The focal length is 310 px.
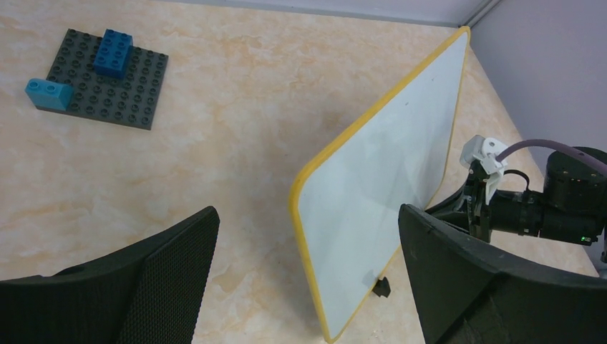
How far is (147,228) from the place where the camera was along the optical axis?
37.3 centimetres

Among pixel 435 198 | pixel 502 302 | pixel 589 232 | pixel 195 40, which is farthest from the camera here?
pixel 435 198

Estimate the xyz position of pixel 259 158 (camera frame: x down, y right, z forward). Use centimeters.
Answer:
(-2.1, -7.4, 47.0)

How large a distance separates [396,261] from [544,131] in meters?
0.608

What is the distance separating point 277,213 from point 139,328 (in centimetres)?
36.8

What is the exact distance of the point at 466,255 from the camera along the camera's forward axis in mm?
85

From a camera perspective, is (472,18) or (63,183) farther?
(472,18)

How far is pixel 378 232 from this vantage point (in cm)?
37.2

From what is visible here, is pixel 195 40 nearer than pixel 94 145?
No

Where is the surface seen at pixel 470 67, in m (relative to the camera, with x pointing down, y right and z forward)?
(-0.279, 0.431, 0.815)

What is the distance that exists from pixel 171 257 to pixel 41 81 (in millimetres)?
398

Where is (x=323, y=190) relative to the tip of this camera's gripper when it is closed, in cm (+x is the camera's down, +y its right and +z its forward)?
(-0.5, 1.1, 9.1)

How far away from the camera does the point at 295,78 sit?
1.836ft

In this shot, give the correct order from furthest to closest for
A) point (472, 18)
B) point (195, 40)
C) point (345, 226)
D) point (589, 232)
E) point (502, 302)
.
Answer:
point (472, 18)
point (195, 40)
point (589, 232)
point (345, 226)
point (502, 302)

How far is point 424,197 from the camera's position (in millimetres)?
499

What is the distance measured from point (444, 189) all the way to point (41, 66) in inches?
26.23

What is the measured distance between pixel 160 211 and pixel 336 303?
242mm

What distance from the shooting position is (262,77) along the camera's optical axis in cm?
53.1

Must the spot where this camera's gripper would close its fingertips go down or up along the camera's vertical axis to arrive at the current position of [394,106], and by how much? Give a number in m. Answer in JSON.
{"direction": "up", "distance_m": 0.081}

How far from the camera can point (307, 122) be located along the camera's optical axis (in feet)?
1.741

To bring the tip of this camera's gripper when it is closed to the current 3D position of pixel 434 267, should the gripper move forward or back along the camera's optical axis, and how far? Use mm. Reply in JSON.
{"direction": "back", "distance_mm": 44}

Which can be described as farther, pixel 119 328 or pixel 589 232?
pixel 589 232

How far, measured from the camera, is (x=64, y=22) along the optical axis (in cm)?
43.2

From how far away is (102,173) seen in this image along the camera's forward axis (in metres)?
0.378

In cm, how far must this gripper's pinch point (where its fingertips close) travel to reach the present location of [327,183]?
9.3

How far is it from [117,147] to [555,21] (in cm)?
96.6

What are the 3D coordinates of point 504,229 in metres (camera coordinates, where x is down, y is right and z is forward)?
(0.077, 0.262, 0.408)
